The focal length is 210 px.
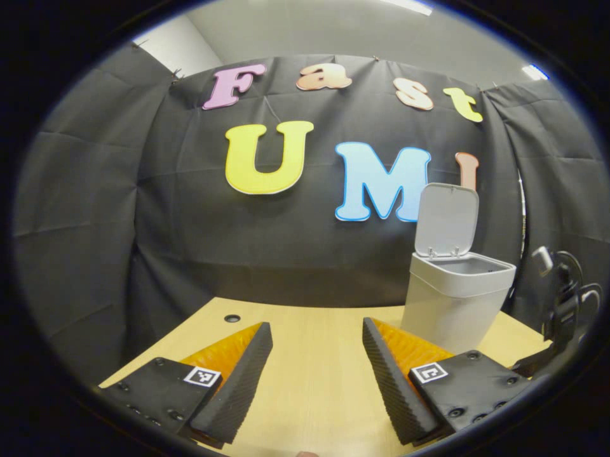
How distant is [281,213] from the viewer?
725mm

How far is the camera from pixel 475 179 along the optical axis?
2.258ft

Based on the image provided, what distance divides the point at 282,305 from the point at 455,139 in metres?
1.161

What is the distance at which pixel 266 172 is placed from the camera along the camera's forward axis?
722 mm

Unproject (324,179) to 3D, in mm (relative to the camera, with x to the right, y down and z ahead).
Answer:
(69, -203, 713)

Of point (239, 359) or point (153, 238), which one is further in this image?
point (153, 238)

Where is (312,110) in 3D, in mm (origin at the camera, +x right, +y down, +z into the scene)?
(25, -548, 703)

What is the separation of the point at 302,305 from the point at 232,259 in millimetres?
342

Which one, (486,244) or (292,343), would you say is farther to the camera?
(486,244)

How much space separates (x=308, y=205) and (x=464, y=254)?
1.792 feet

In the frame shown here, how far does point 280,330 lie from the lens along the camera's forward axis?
562mm

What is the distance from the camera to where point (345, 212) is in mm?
715

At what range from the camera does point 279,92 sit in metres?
0.706

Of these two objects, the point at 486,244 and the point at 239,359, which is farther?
the point at 486,244

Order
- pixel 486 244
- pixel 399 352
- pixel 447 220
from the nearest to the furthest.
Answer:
pixel 399 352, pixel 447 220, pixel 486 244

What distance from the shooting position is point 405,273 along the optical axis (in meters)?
0.725

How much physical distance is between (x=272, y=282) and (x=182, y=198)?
0.542 metres

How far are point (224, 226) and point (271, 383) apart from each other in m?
0.615

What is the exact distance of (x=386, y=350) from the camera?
85 mm

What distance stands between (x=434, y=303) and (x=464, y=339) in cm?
12.9

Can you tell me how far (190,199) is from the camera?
0.731m

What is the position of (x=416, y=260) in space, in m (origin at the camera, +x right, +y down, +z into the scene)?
(0.271, 0.087, 0.437)

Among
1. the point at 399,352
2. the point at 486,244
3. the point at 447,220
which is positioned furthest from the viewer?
the point at 486,244
